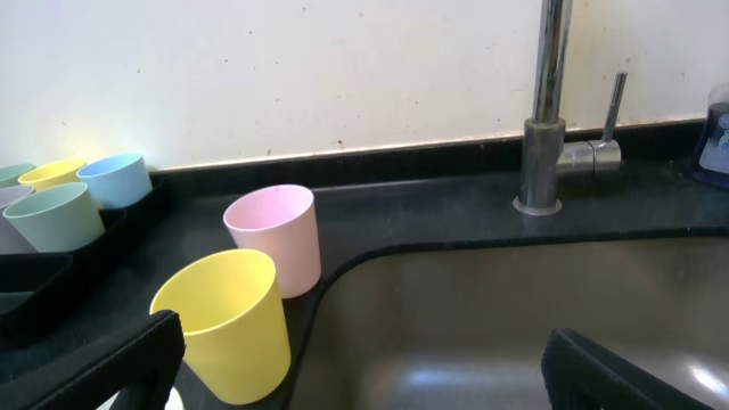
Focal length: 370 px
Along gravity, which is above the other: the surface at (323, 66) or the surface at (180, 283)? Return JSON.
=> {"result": "surface at (323, 66)"}
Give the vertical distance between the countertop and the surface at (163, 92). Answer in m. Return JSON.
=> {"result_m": 0.152}
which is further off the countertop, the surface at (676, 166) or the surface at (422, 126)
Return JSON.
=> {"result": "surface at (422, 126)"}
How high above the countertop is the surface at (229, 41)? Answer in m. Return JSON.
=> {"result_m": 0.200}
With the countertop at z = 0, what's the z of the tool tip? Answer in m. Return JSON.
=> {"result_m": 0.158}
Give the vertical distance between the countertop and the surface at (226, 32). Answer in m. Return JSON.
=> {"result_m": 0.209}
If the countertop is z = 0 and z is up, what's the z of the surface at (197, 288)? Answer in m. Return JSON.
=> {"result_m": 0.074}
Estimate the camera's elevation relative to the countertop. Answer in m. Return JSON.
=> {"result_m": 0.237}
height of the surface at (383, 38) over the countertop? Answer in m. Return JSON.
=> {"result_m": 0.179}
